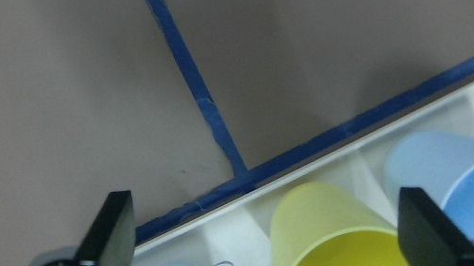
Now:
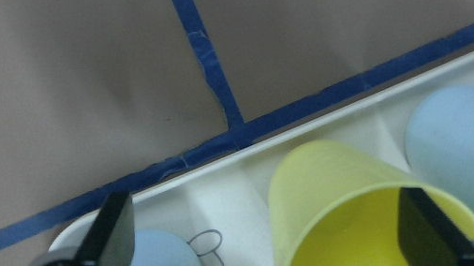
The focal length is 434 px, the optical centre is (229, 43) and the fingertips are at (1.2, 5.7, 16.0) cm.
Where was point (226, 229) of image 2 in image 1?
[237, 259]
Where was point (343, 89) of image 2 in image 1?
[328, 137]
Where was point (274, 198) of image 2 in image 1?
[274, 233]
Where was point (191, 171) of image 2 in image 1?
[205, 214]
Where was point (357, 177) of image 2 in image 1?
[341, 217]
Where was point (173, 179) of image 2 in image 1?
[191, 222]
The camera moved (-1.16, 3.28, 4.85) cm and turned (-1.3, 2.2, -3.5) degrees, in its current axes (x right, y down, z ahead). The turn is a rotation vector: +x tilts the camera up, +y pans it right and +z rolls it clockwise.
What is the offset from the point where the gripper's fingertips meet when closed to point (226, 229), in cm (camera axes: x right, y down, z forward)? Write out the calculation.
In image 1: (237, 259)
Lens distortion: small
Corrected for the turn = (237, 259) rotated by (1.3, -2.2, 3.5) degrees = (208, 247)
Disparity in x = 208 - 226 = -18 px
Pixels from centre = 208 - 229 = -21 px
Depth = (focal length × move right - pixels from centre × move ahead) / disparity = (434 × (-1.16) - (-21) × 4.85) / (-18) = (-503.44 - (-101.85)) / (-18) = -401.59 / (-18) = 22.3 cm
Right of the camera = (x - centre x) × depth / focal length = (226 - 229) × 22.3 / 434 = -0.2 cm
Down from the camera = (y - centre y) × depth / focal length = (229 - 43) × 22.3 / 434 = 9.6 cm
From the fingertips = (right, down, depth) - fingertips = (-0.2, 9.6, 22.3) - (1.2, 5.7, 16.0) = (-1.4, 3.9, 6.3) cm
Between the fingers? no
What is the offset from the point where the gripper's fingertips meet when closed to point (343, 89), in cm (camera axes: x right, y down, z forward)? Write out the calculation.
In image 1: (328, 137)
Lens distortion: small
Corrected for the turn = (328, 137) rotated by (1.3, -2.2, 3.5) degrees = (305, 131)
Disparity in y = 131 - 89 = 42 px
Pixels from centre = 131 - 43 = 88 px
Depth = (focal length × move down - pixels from centre × move ahead) / disparity = (434 × 3.28 - 88 × 4.85) / 42 = (1423.52 - 426.8) / 42 = 996.72 / 42 = 23.7 cm
Right of the camera = (x - centre x) × depth / focal length = (343 - 229) × 23.7 / 434 = 6.2 cm
Down from the camera = (y - centre y) × depth / focal length = (89 - 43) × 23.7 / 434 = 2.5 cm
From the fingertips = (right, down, depth) - fingertips = (6.2, 2.5, 23.7) - (1.2, 5.7, 16.0) = (5.0, -3.2, 7.7) cm
Between the fingers? no
